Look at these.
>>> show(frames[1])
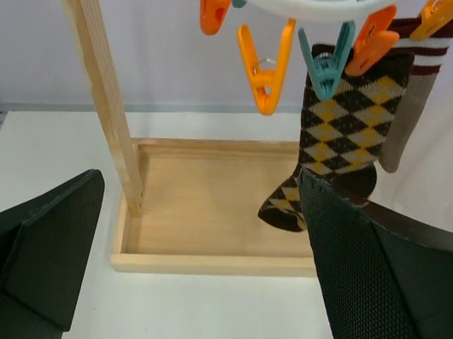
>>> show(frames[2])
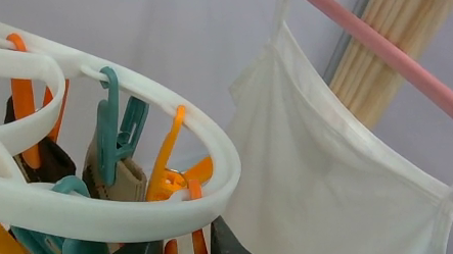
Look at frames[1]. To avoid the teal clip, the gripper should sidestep left.
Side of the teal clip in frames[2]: left.
